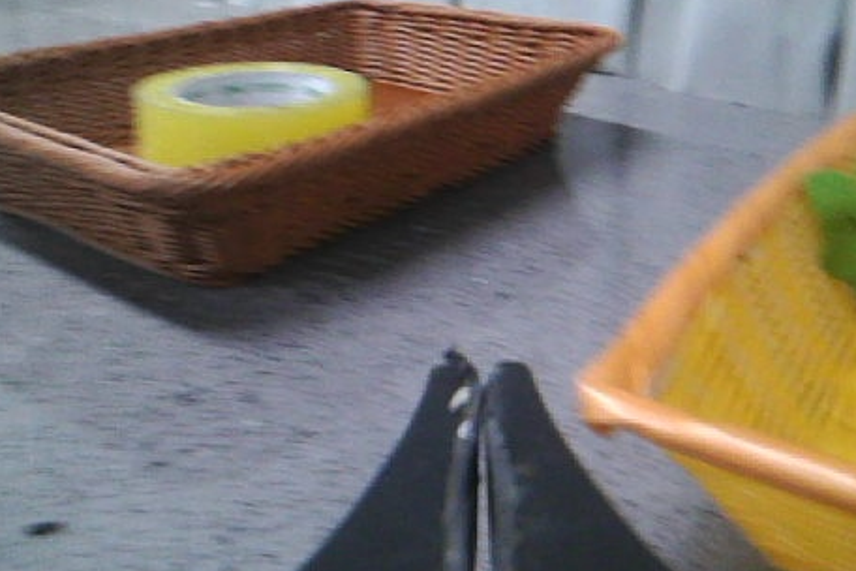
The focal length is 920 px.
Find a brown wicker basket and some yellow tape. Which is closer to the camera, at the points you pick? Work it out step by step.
Brown wicker basket: at (196, 215), depth ~ 34.7 cm
Yellow tape: at (199, 113), depth ~ 41.0 cm
Compare the depths: 34.7 < 41.0
Closer to the camera: brown wicker basket
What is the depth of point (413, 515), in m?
0.079
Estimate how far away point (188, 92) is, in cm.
45.8
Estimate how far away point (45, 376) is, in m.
0.325
